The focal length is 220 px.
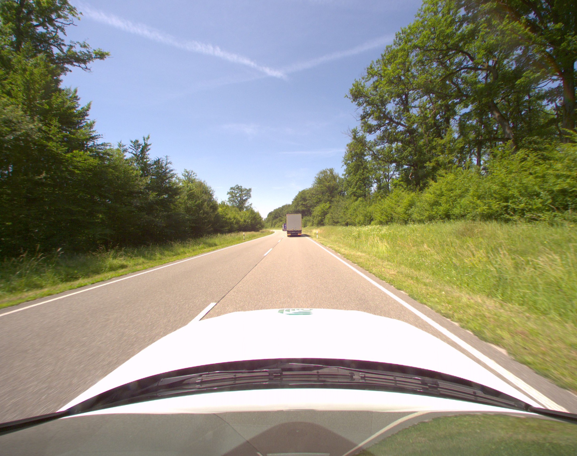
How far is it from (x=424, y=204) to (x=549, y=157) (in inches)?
300

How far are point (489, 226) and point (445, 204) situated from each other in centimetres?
505

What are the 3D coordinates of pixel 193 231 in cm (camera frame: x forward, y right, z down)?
(2823, -1293, 64)

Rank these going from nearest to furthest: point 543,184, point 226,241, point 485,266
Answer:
1. point 485,266
2. point 543,184
3. point 226,241

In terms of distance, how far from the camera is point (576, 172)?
7136mm

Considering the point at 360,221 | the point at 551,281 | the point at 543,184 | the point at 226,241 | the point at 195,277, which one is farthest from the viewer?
the point at 360,221

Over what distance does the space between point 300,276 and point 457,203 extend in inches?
482

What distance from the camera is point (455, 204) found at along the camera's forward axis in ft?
43.0

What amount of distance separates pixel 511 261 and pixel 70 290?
11915mm

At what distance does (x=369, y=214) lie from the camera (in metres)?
27.4

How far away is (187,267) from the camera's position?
8777 mm

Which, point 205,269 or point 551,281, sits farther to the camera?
point 205,269

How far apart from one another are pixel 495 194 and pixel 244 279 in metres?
11.8

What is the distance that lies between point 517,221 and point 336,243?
12.8 meters

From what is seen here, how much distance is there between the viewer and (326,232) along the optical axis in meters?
41.1

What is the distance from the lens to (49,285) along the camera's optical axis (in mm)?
6942

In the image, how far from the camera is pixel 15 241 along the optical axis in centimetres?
980

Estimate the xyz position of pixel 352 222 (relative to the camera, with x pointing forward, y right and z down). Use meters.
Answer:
(35.12, 9.79, -0.66)

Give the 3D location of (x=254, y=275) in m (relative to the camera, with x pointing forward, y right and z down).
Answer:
(6.95, -1.21, 1.55)

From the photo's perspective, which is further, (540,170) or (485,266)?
(540,170)

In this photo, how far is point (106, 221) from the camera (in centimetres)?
1531

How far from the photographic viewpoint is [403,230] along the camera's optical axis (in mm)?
15122

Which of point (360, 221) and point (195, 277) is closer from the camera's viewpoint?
point (195, 277)
